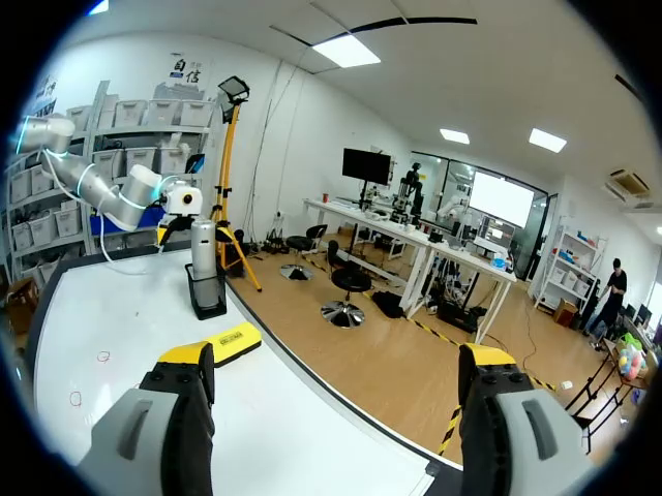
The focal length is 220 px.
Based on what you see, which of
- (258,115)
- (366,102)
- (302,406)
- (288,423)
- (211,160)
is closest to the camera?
(288,423)

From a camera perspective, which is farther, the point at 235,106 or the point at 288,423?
the point at 235,106

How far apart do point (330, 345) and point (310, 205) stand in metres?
1.607

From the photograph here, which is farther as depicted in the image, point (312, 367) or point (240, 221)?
point (240, 221)

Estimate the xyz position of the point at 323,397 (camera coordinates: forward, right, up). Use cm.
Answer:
(28.8, -2.1, -22.6)

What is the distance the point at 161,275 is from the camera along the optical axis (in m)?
0.467

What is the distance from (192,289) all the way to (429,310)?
224.1cm

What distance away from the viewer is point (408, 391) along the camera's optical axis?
1.120 metres

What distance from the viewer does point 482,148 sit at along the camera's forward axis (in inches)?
140.94

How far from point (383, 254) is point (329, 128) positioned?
224.1cm

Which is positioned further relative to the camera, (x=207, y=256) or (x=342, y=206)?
(x=342, y=206)

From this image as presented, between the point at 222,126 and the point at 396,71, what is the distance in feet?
7.425

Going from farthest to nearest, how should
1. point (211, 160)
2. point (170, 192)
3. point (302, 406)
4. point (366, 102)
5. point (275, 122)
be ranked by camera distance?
point (366, 102), point (275, 122), point (211, 160), point (170, 192), point (302, 406)

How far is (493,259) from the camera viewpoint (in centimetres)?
140.6

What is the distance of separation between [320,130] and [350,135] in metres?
0.721

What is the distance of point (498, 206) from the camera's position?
1533 mm

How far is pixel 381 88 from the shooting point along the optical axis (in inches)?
104.13

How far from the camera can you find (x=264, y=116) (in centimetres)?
226.0

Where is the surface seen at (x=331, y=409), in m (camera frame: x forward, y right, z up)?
(0.268, -0.008, -0.237)

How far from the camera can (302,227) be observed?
3422 mm

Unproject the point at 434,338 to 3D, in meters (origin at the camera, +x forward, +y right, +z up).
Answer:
(1.670, 0.862, -0.749)

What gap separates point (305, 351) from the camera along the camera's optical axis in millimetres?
1334

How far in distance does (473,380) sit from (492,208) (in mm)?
2090
